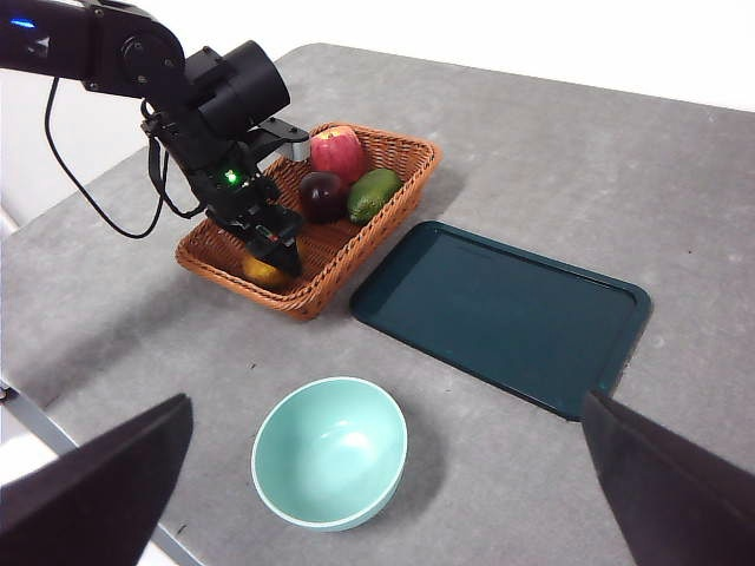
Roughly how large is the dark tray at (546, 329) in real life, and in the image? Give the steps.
Actual size ~ 26.5 cm
Edge pixels: (390, 254), (624, 363)
Size in the image = sqrt((624 - 390)**2 + (363 - 254)**2) = 258 px
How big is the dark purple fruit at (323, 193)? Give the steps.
Actual size ~ 5.8 cm
Edge pixels: (323, 172), (323, 222)
Size in the image = 222 - 172 = 50 px
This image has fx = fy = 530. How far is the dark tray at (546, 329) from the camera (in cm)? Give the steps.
Depth = focal length * actual size / size in the image = 530 * 26.5 / 258 = 54.4 cm
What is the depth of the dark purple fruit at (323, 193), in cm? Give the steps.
Depth = focal length * actual size / size in the image = 530 * 5.8 / 50 = 61.5 cm
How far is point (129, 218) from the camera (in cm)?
73.8
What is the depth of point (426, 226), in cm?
62.8
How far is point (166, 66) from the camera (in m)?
0.406
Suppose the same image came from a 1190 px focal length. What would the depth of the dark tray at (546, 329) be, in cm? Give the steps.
Depth = focal length * actual size / size in the image = 1190 * 26.5 / 258 = 122.2 cm
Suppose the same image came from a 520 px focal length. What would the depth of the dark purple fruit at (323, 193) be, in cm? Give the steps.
Depth = focal length * actual size / size in the image = 520 * 5.8 / 50 = 60.3 cm
